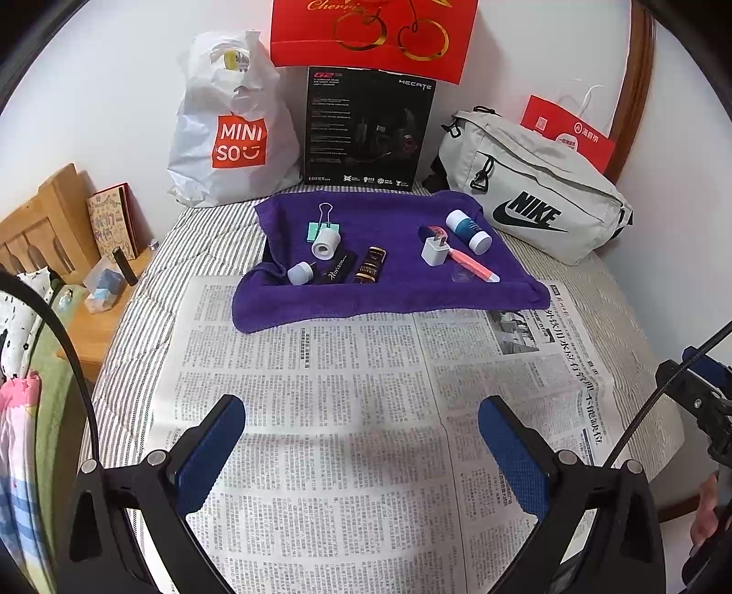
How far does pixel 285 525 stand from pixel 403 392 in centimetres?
15.7

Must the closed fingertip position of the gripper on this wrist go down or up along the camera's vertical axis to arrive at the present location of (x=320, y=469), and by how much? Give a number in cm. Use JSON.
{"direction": "down", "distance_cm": 8.4}

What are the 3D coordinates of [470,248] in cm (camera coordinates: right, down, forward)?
(16.3, -10.2, 38.8)

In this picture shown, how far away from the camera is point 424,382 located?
0.851ft

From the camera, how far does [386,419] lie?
0.23 meters

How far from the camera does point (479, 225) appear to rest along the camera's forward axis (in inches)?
16.21

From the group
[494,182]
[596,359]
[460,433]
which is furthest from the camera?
[494,182]

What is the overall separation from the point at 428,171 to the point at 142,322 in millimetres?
609

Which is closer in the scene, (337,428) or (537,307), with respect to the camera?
(337,428)

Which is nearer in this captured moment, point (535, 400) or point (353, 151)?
point (535, 400)

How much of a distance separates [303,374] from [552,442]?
0.870 feet

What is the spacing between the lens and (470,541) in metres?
0.16

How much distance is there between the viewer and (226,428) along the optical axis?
3.49 inches

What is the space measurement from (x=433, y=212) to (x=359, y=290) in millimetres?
245

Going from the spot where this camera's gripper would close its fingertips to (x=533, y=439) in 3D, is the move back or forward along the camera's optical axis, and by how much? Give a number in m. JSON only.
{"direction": "back", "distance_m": 0.057}

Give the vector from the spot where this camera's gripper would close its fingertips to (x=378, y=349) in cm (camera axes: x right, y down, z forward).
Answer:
(1.7, -0.2, 15.0)

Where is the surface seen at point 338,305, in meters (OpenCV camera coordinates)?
(-0.024, -0.012, 0.289)

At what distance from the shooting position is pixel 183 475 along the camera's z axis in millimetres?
58

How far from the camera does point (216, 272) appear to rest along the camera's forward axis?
0.33 metres

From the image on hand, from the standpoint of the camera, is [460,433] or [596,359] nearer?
[460,433]

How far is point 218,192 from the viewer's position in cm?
39.5

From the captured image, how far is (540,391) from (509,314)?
11.2cm

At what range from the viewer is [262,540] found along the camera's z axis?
0.15 meters

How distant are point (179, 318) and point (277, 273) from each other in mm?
128

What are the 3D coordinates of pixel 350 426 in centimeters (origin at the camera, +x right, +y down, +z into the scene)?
(-1.0, 9.2, 22.4)

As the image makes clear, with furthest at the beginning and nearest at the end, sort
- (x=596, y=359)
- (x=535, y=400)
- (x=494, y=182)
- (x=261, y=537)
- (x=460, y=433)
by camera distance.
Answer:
(x=494, y=182) > (x=596, y=359) > (x=535, y=400) > (x=460, y=433) > (x=261, y=537)

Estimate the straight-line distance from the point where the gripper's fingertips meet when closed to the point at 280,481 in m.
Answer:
0.13
